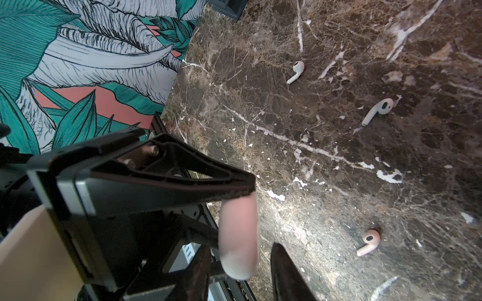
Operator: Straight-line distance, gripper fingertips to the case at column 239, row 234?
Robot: approx. 0.018 meters
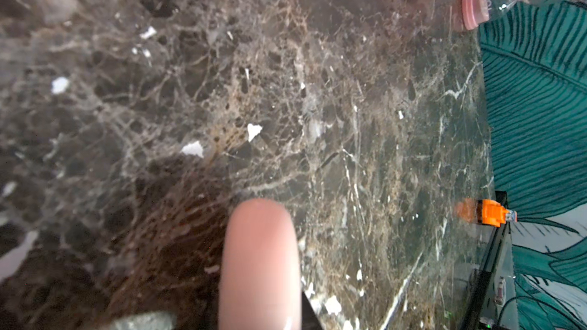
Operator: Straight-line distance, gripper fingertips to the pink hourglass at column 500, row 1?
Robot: approx. 0.427 meters
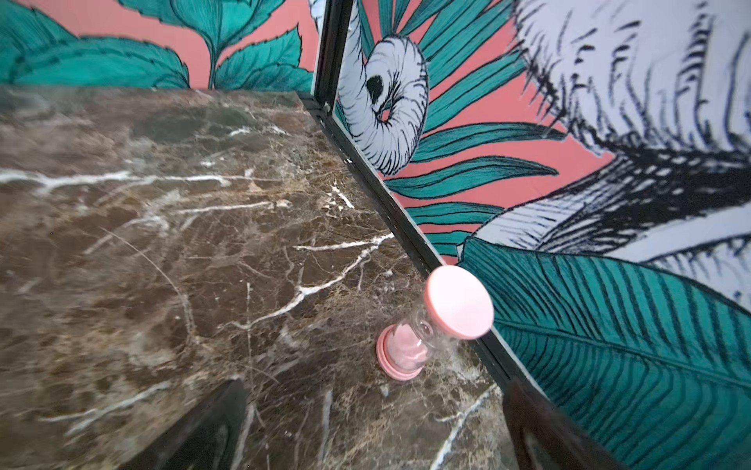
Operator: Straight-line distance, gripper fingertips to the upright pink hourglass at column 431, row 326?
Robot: approx. 0.077 meters
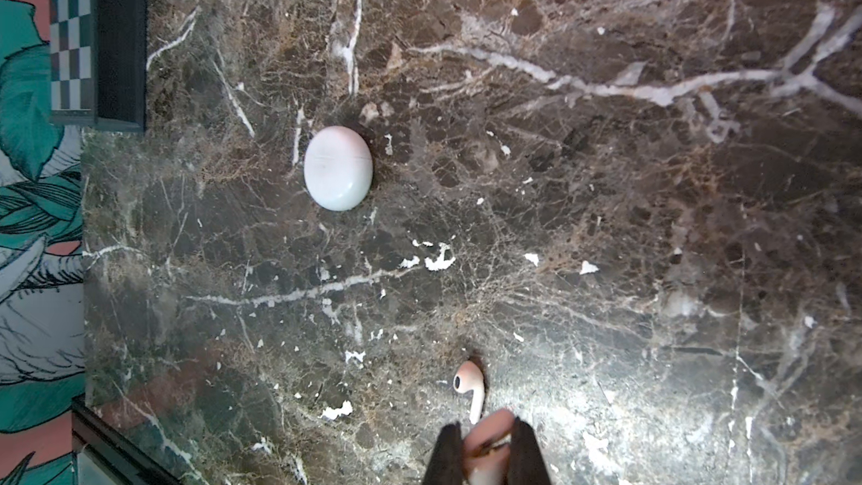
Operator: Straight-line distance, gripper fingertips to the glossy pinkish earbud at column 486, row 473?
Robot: approx. 0.007 meters
